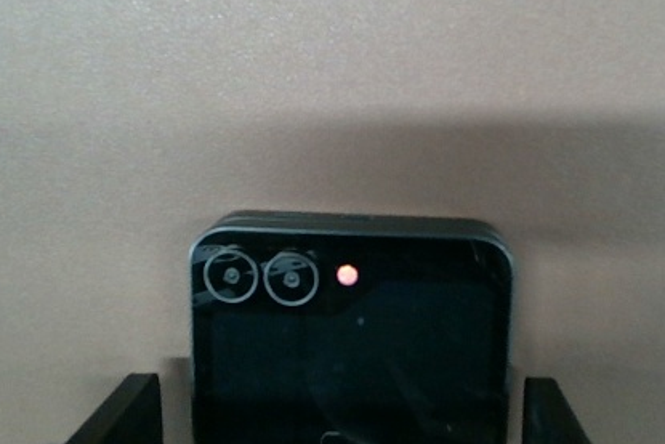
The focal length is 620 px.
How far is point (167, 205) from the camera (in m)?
0.15
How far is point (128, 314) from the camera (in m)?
0.15
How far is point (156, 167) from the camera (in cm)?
14.9
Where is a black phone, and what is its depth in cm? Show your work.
Position in the image: (350, 334)
Endpoints: (193, 380), (507, 380)
Apparent size = 507 - 193 = 314 px
Actual size ≈ 7.2 cm
Depth = focal length * actual size / apparent size = 620 * 7.2 / 314 = 14.2 cm
